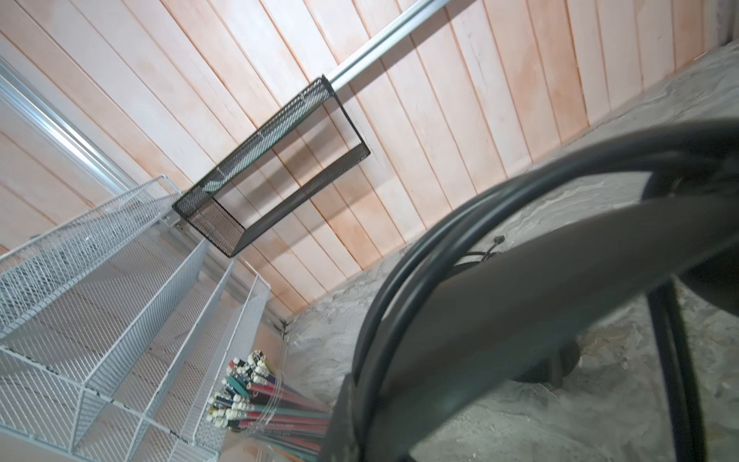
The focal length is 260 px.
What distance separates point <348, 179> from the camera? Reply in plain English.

The camera sees point <348, 179> at a depth of 61.2 cm.

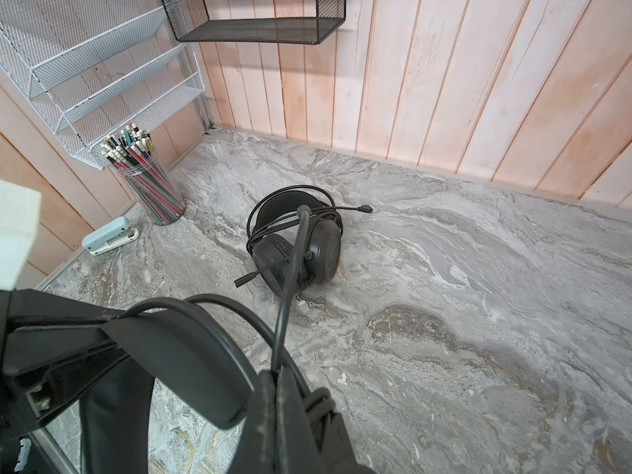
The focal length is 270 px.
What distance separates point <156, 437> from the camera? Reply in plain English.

The camera sees point <156, 437> at a depth of 33.1 cm.

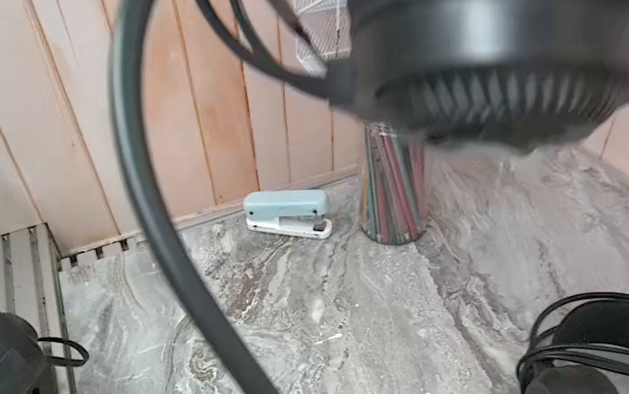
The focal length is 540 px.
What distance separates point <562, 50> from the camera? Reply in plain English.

The camera sees point <562, 50> at a depth of 15.5 cm.

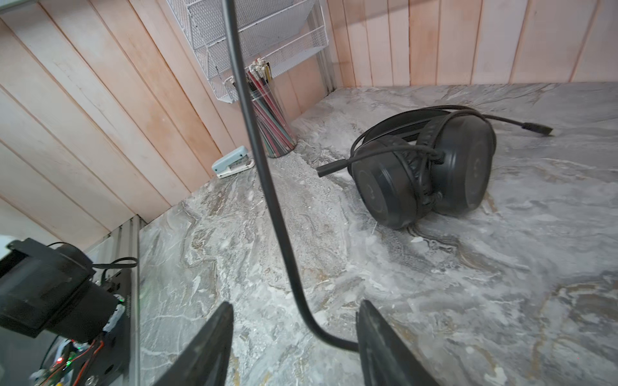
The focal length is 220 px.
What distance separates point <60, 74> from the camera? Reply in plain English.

The camera sees point <60, 74> at a depth of 44.6 cm.

